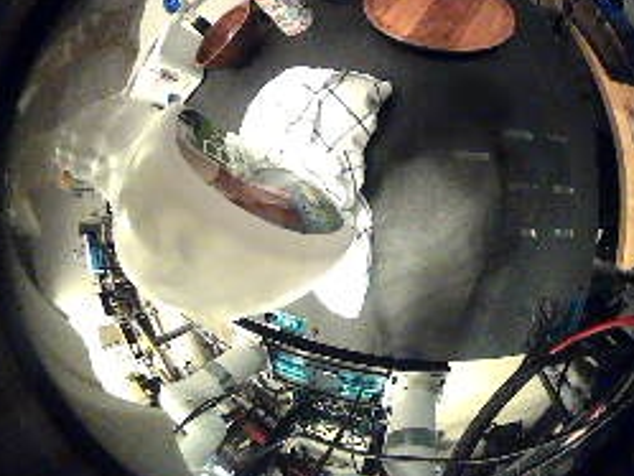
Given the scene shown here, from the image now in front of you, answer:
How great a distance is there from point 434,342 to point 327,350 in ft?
0.94

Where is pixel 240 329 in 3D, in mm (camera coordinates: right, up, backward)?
(-231, -274, -544)

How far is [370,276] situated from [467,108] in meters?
0.28

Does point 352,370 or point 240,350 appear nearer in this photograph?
point 352,370

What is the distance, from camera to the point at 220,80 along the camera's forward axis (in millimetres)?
377

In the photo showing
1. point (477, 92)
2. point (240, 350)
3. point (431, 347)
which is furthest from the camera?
point (240, 350)

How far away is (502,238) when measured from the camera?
179 millimetres

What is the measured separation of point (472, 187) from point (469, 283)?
0.13 m

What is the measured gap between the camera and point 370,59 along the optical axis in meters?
0.21

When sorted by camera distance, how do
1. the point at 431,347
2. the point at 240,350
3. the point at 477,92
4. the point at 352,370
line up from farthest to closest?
1. the point at 240,350
2. the point at 352,370
3. the point at 431,347
4. the point at 477,92

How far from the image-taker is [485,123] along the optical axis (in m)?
0.16

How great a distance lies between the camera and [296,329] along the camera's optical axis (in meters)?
0.36

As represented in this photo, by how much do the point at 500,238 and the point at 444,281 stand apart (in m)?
0.10

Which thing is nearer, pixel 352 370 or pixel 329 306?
pixel 329 306

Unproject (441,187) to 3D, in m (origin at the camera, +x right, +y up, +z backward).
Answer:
(0.162, 0.063, -0.208)

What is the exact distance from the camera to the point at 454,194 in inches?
7.96

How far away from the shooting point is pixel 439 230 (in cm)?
22.0

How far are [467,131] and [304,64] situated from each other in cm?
31.0

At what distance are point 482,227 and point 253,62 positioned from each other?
1.834 feet

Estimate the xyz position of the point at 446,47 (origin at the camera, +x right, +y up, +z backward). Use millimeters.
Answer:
(159, 246, -129)

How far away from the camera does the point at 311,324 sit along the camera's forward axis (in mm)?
341

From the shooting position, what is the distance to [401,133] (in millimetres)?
220
